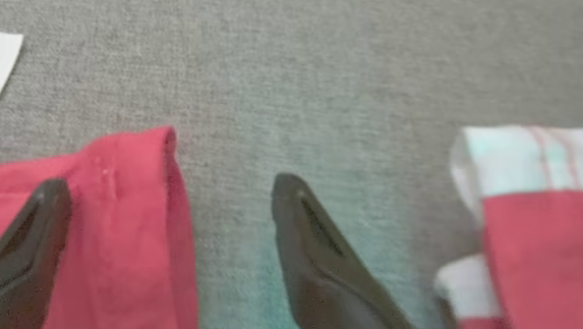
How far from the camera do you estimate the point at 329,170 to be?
130 mm

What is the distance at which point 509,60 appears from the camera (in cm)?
17.1

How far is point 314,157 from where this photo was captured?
0.429 feet

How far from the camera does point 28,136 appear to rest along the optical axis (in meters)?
0.11

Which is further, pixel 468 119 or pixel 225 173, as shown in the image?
pixel 468 119

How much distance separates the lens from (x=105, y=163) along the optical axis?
0.10 meters

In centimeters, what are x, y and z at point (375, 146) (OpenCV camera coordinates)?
(2.1, -0.5, 13.8)

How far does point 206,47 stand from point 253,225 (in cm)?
5.5

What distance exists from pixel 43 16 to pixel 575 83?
0.526ft

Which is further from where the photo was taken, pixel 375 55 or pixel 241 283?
pixel 375 55

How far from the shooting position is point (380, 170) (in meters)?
0.13

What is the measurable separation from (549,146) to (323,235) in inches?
1.79

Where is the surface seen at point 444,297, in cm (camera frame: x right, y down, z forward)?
(3.0, 2.7, 11.2)

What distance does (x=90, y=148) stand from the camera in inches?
4.14

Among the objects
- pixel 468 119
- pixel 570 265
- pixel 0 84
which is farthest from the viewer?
pixel 468 119

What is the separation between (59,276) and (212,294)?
0.105ft

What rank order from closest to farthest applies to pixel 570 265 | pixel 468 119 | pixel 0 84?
pixel 570 265 → pixel 0 84 → pixel 468 119

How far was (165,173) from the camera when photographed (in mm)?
100

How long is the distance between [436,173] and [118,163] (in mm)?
81

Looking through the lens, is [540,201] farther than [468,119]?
No

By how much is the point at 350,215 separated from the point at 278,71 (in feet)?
0.15

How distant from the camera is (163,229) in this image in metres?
0.10

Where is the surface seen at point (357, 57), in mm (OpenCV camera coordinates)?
(18, -31, 154)
